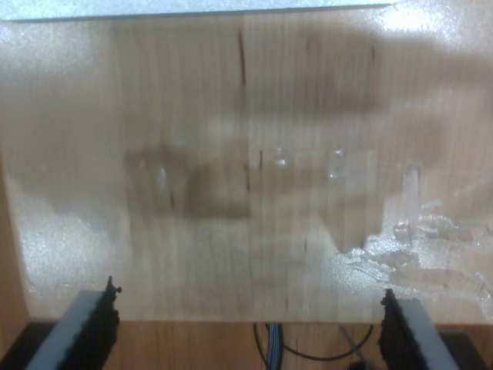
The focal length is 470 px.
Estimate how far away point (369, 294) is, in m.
0.170
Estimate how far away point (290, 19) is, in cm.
14.4
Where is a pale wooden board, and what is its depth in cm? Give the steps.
Position in the image: (245, 231)
Edges: (246, 15), (246, 319)
Span in pixels = 319 - 15 = 304 px
Real span ≈ 10.6 cm
Distance = focal length * real span / span in pixels = 470 * 10.6 / 304 = 16.4 cm
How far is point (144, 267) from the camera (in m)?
0.171
